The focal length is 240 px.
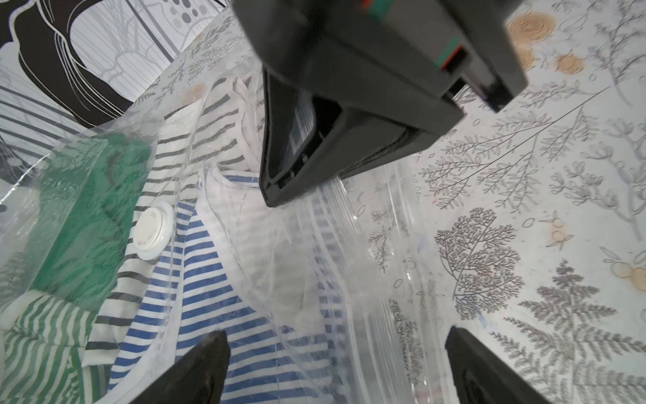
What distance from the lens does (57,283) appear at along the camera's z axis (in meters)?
0.26

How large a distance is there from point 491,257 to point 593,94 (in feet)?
0.48

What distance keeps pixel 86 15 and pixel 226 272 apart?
1.463 ft

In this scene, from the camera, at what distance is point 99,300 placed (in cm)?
22.8

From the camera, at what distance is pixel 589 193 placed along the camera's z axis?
6.13 inches

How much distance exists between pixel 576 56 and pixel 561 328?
0.671ft

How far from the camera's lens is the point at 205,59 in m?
0.38

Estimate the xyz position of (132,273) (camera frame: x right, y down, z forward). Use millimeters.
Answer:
(-182, 64, 238)

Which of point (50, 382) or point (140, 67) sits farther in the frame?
point (140, 67)

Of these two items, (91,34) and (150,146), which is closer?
(150,146)

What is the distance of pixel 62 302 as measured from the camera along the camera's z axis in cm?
22.2

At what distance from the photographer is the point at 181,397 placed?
0.07 meters

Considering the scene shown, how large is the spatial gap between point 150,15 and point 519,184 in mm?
556

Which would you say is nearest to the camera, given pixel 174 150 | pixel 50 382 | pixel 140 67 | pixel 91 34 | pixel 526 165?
pixel 526 165

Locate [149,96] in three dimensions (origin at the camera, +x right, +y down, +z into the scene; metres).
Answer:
(-0.274, -0.156, 0.393)

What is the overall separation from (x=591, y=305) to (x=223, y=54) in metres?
0.46

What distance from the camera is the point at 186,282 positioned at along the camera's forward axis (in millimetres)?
196

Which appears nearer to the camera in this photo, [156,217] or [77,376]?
[77,376]

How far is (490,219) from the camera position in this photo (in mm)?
169

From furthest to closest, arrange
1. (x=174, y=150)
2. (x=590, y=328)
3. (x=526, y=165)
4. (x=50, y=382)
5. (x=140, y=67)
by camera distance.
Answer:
(x=140, y=67), (x=174, y=150), (x=50, y=382), (x=526, y=165), (x=590, y=328)

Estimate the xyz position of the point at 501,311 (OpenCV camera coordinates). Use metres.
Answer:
(0.113, 0.065, 0.149)

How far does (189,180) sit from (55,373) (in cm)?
17.8

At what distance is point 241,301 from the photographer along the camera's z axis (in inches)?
7.05
